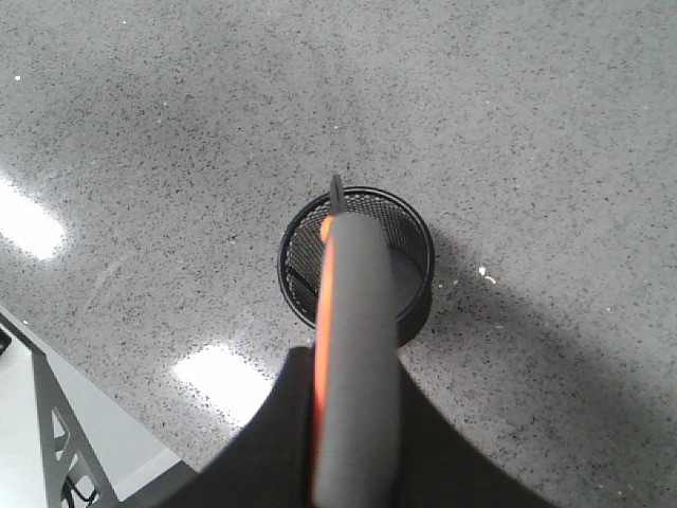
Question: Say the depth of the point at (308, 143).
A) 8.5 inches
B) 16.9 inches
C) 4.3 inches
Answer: B) 16.9 inches

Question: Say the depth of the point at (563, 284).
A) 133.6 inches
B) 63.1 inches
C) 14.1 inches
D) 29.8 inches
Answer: C) 14.1 inches

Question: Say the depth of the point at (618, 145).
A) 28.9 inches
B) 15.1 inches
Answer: B) 15.1 inches

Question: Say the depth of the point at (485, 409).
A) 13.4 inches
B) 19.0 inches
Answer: A) 13.4 inches

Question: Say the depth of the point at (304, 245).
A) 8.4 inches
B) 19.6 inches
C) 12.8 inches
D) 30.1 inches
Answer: C) 12.8 inches

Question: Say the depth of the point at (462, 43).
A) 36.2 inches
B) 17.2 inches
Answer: B) 17.2 inches

